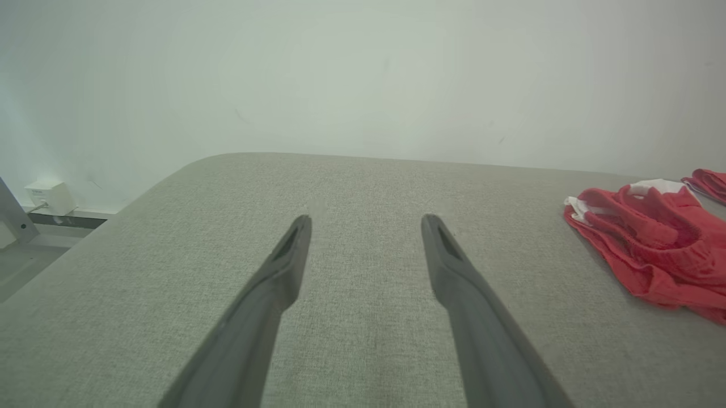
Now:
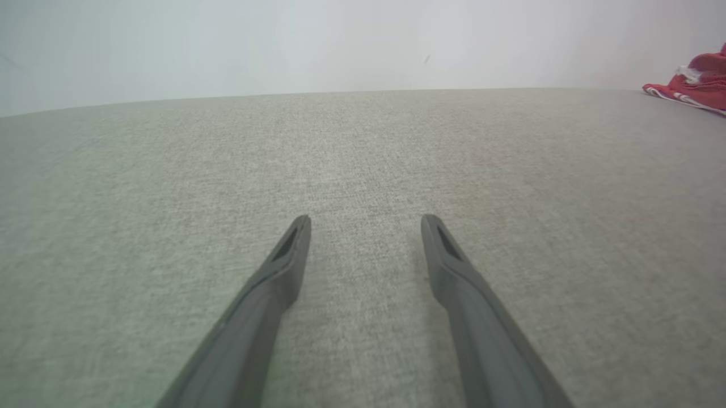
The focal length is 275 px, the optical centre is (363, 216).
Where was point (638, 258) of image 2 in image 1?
[584, 270]
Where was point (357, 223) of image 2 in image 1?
[454, 234]
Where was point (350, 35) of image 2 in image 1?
[448, 120]
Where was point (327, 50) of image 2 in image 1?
[430, 128]
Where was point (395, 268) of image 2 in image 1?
[468, 252]
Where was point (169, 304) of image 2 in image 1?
[387, 247]
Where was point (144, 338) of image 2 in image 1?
[381, 255]
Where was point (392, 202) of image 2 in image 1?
[470, 228]
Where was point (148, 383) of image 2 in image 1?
[387, 266]
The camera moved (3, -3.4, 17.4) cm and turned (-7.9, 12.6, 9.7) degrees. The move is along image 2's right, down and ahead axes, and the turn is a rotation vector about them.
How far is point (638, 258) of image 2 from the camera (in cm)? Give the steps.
Match in image 1: (584, 270)
Lens distortion: too large to triangulate
Depth by eye ≈ 10.9 cm
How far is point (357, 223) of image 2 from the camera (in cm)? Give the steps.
Match in image 1: (454, 234)
Lens distortion: small
Corrected for the turn = (454, 234) rotated by (7.9, -12.6, -9.7) degrees = (389, 186)
Disparity in y = 186 - 223 = -37 px
Pixels from centre = 186 - 216 = -30 px
Depth = (focal length * move down - pixels from centre * move ahead) / disparity = (275 * (-3.4) - (-30) * 17.4) / (-37) = (-935 - (-522)) / (-37) = -413 / (-37) = 11.2 cm
